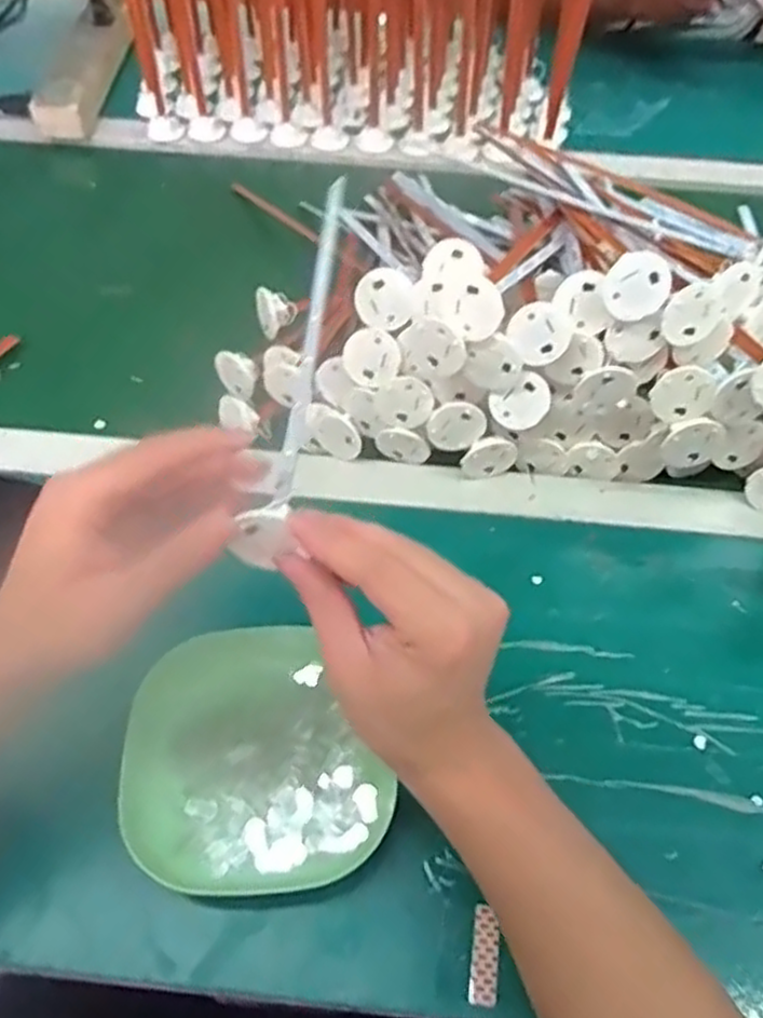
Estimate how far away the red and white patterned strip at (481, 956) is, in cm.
38.9
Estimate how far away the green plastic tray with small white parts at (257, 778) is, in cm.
43.2
